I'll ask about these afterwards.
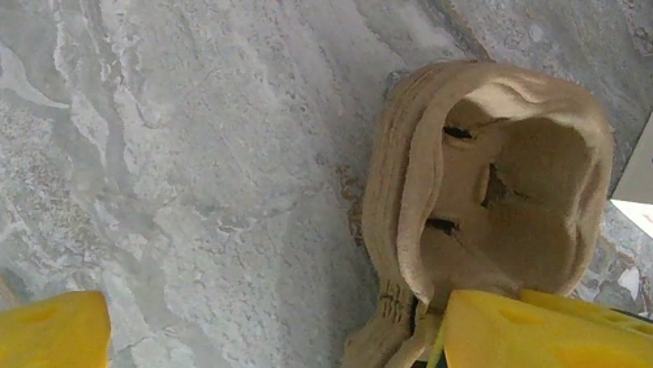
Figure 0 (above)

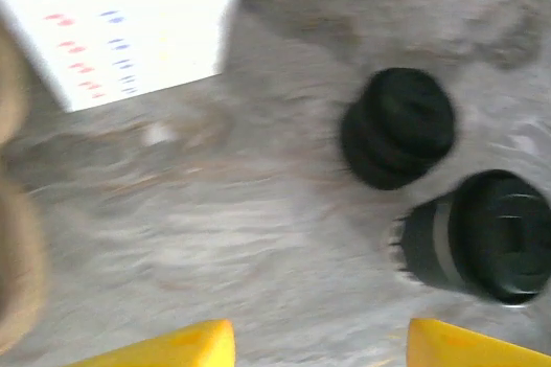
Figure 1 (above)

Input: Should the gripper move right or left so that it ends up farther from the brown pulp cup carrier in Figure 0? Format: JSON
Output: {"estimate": "left"}
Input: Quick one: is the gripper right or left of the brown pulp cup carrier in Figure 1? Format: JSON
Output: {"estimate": "right"}
